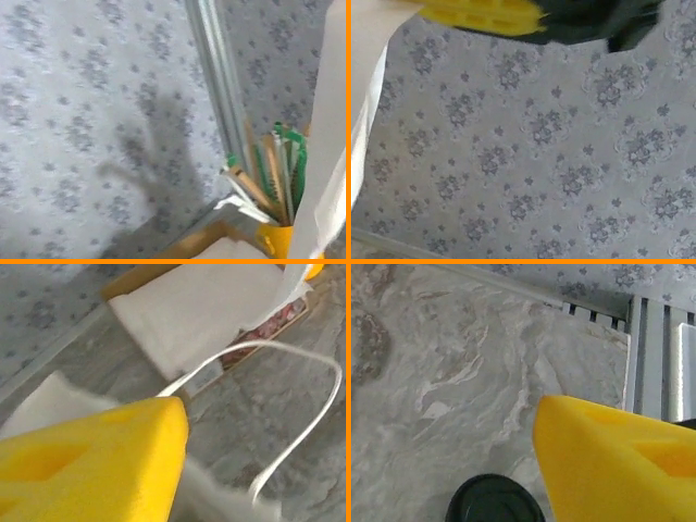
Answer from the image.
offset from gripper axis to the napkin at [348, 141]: left 0.004 m, up 0.042 m
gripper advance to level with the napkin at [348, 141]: 0.101 m
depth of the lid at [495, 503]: 0.396 m
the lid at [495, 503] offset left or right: right 0.129 m
